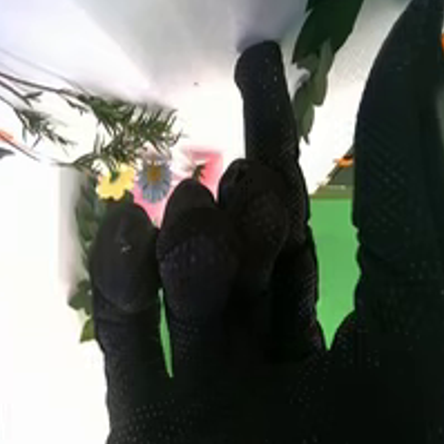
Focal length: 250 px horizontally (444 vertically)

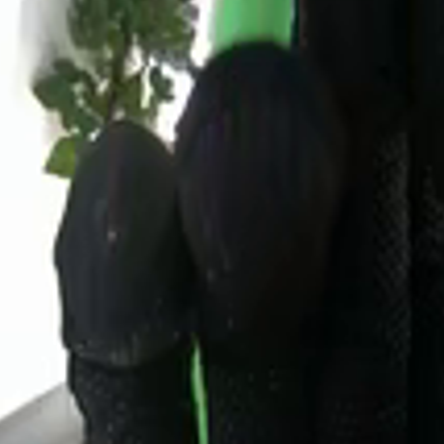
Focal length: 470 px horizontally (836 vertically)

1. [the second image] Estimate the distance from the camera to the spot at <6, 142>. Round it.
10 feet
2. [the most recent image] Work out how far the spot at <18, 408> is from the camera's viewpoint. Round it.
11 feet
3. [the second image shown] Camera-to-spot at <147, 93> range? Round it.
10 feet
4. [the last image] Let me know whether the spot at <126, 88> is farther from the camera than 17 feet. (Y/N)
N
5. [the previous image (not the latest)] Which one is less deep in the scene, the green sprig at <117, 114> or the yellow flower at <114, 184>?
the green sprig
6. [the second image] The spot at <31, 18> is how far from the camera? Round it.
9 feet
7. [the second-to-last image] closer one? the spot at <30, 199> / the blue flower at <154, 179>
the blue flower at <154, 179>
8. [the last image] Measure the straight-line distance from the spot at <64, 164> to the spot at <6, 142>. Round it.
1 foot
